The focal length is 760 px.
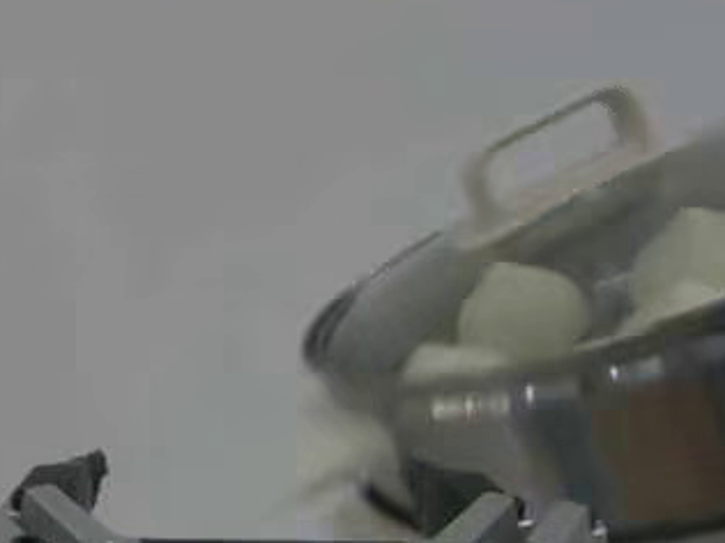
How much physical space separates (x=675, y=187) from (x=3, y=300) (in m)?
0.534

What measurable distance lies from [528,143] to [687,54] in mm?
163

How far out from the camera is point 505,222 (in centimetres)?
50.1

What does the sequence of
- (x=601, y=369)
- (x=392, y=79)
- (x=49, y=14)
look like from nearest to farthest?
1. (x=601, y=369)
2. (x=49, y=14)
3. (x=392, y=79)

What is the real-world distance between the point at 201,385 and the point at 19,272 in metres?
0.196

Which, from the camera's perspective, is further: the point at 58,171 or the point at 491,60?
the point at 491,60

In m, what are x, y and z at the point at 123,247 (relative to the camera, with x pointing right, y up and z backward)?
(-0.217, 0.022, -0.661)

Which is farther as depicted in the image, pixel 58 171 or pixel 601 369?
pixel 58 171

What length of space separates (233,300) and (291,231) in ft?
0.270

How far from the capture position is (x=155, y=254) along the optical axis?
2.190 feet

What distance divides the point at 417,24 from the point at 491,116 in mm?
106

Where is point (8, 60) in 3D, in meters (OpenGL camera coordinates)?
(-0.309, 0.185, -0.621)

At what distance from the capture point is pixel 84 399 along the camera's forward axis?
667 millimetres

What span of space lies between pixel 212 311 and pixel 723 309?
491mm

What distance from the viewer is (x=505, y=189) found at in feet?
2.398

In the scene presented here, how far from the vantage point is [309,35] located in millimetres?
676

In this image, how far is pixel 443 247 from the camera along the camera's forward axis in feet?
1.622

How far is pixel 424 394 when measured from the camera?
0.304m

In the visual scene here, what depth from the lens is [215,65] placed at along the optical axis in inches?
26.04

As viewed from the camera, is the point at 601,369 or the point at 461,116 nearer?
the point at 601,369

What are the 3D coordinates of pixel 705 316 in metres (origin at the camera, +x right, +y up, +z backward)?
(0.108, -0.015, -0.264)

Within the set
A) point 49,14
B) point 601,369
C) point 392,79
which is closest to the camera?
point 601,369

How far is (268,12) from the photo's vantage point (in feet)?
2.187
